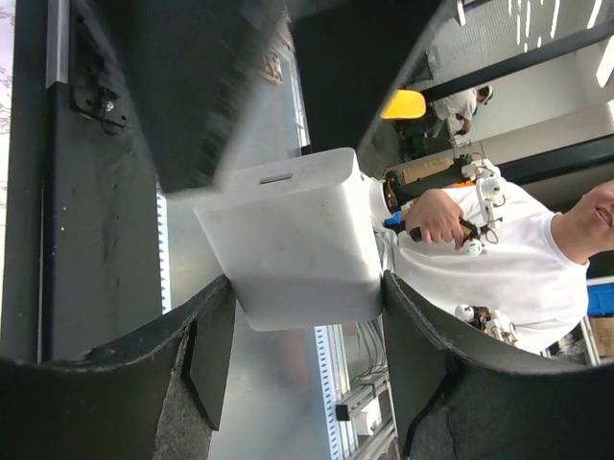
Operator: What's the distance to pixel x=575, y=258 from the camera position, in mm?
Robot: It's roughly 957 mm from the lens.
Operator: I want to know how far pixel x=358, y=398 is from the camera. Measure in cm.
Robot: Maybe 77.3 cm.
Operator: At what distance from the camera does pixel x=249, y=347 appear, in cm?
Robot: 53.9 cm.
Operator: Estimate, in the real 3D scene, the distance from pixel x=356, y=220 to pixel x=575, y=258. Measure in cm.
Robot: approx 107.3 cm
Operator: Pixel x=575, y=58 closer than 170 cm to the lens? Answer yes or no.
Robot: no
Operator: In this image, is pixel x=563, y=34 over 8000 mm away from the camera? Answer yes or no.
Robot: no
